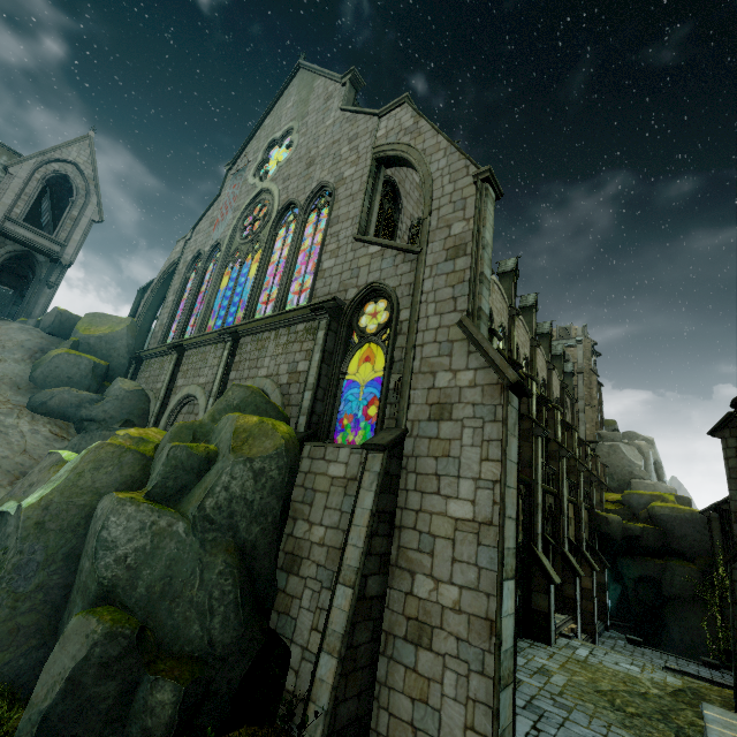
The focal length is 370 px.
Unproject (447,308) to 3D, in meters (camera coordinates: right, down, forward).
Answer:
(2.14, -1.64, 9.98)

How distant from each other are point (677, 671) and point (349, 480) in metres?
16.5

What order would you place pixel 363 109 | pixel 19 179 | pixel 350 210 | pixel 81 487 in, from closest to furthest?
pixel 81 487
pixel 350 210
pixel 363 109
pixel 19 179

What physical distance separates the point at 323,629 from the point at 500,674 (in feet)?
11.0

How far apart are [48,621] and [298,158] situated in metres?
20.4

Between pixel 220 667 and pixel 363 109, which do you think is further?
pixel 363 109

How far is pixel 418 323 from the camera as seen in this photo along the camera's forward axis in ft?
34.1

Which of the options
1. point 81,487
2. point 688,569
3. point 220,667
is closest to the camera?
point 220,667

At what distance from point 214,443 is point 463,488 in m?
6.28

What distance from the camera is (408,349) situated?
10266 millimetres

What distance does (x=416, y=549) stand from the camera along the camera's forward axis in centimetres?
815

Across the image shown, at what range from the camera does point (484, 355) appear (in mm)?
8688

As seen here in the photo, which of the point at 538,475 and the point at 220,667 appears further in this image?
the point at 538,475

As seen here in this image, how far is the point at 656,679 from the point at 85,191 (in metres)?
40.9

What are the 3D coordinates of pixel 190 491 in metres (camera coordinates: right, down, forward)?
(-4.14, 2.85, 8.57)

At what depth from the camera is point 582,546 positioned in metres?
25.8

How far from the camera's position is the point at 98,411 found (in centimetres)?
1705

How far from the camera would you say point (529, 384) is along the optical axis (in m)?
19.9

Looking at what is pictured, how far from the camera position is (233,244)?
69.5 feet

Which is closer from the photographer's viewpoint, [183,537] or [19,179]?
[183,537]

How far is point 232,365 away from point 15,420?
8533 mm

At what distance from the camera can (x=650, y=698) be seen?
1165 centimetres

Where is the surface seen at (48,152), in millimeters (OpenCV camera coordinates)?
(-21178, -14310, 24422)
